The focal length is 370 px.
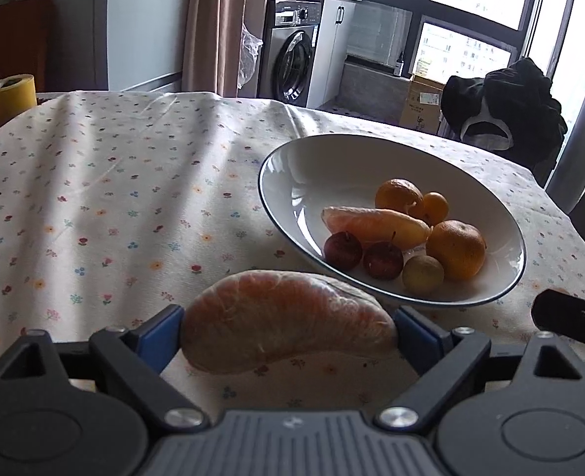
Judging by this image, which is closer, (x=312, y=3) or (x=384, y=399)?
(x=384, y=399)

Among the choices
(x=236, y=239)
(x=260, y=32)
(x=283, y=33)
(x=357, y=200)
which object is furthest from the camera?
(x=283, y=33)

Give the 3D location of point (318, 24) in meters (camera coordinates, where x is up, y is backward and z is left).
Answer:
(1.214, -1.833, -0.151)

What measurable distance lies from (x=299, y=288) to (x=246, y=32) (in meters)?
1.41

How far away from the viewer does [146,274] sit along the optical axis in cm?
20.8

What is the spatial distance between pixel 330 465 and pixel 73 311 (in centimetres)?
18.3

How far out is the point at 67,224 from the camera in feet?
0.73

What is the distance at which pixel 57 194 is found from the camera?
23.7cm

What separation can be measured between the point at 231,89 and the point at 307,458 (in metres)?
1.35

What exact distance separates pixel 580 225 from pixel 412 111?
1.53 metres

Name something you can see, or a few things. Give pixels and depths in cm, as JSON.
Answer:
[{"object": "white bowl", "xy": [296, 170], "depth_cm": 28.8}, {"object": "large peeled pomelo segment", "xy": [287, 321], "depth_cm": 12.7}, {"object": "yellow tape roll", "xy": [9, 96], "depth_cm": 33.5}]

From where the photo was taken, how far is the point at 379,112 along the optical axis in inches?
102.65

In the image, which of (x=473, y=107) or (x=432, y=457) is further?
(x=473, y=107)

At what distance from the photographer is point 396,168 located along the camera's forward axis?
12.71 inches

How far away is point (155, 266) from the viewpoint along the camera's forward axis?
0.21m

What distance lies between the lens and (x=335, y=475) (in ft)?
0.15

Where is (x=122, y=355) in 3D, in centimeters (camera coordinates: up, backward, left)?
(-2.9, -8.0, 4.1)

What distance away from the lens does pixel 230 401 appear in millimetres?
161
